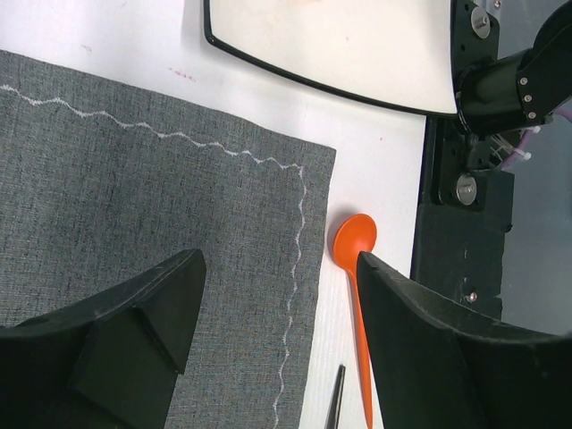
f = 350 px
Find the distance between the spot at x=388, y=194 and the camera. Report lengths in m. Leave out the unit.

0.291

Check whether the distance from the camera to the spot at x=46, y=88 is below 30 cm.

Yes.

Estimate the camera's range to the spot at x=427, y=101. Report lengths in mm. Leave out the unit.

297

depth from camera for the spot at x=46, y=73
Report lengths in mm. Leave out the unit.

173

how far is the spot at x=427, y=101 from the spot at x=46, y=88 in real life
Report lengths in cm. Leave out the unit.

27.8

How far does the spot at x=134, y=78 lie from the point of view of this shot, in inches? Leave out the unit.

7.6

